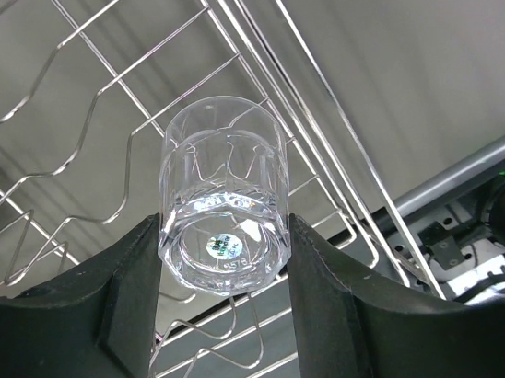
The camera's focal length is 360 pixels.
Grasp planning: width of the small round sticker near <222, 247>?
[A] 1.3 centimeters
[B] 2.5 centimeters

A

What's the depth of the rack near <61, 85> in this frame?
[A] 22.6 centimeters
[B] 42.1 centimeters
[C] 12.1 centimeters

A

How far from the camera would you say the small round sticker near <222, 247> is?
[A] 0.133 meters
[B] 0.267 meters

A

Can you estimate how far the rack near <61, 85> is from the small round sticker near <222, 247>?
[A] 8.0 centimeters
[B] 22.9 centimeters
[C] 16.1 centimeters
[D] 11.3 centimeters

C

